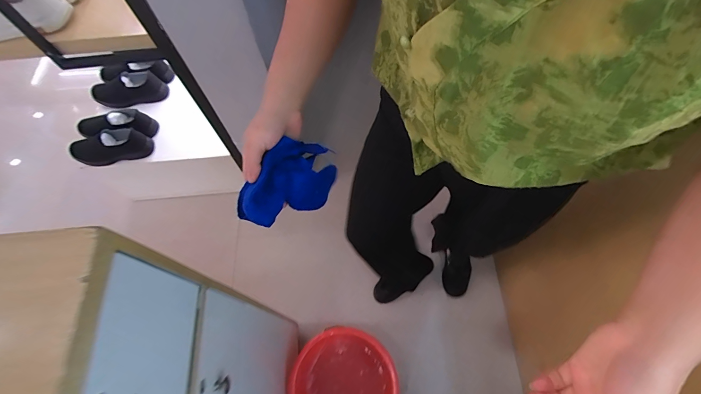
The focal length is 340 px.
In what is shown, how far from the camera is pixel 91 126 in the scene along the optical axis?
130.8 cm

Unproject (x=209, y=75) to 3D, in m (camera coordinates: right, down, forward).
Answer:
(-0.409, -0.352, 0.970)

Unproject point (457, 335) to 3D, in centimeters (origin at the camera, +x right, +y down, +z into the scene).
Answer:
(38.9, 50.6, 122.5)

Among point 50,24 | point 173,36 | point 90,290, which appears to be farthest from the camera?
point 50,24

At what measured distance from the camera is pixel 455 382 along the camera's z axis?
1.158 meters

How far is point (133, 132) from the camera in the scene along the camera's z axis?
120.2 centimetres

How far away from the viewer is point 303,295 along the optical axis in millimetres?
1116

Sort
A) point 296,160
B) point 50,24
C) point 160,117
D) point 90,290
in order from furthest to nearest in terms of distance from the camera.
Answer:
point 160,117 > point 50,24 > point 296,160 > point 90,290

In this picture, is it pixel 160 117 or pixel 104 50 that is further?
pixel 160 117

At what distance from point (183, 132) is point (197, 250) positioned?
0.513 m

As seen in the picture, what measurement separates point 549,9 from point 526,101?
6.5 centimetres

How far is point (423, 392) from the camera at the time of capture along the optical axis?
1139 millimetres

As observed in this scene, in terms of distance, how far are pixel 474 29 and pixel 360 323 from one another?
1.108m

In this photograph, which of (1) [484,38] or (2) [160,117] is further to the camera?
(2) [160,117]

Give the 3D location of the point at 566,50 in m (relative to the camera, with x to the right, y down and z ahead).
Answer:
(0.134, -0.091, 0.208)

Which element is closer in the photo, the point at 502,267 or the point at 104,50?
the point at 104,50

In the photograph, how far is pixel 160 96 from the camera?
143.3 centimetres

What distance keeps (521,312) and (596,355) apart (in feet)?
2.854

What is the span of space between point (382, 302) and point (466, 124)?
104.6 cm

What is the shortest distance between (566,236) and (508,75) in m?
0.744

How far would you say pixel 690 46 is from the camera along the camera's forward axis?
174 millimetres

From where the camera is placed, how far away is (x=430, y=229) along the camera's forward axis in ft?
4.521

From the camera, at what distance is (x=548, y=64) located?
0.719 ft
